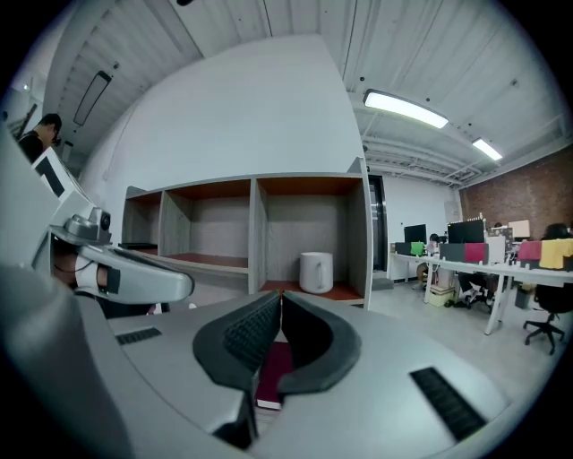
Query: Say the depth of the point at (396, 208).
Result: 272.8 centimetres
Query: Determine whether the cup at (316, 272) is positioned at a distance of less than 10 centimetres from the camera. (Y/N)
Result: N
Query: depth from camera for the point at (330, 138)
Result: 41.6 centimetres
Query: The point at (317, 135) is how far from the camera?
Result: 42.2 centimetres
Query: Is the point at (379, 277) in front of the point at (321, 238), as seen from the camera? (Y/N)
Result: N
